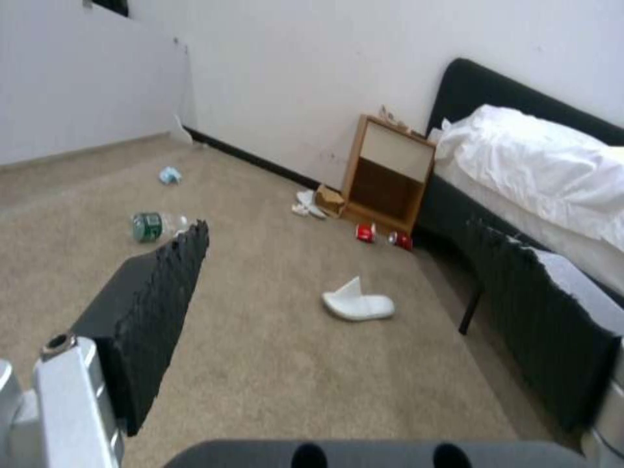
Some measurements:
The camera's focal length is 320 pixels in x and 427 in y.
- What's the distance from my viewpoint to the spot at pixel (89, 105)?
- Maybe 1189 mm.
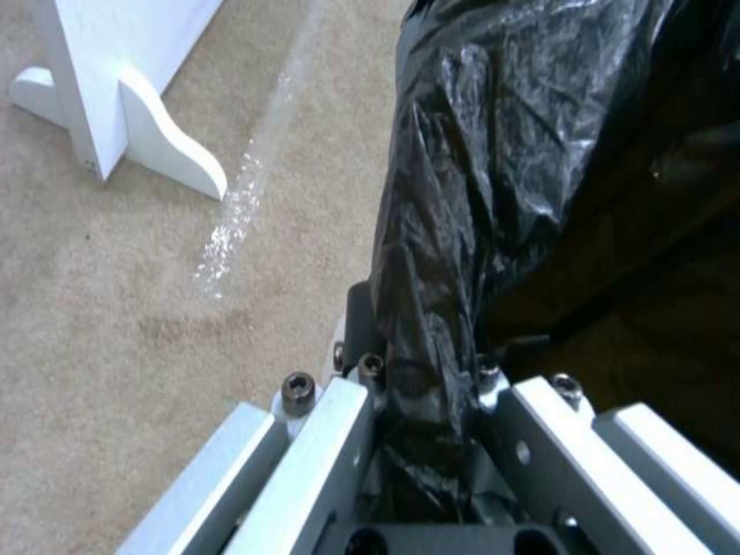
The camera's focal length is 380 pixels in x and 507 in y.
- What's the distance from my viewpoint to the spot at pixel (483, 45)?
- Maybe 106 mm.
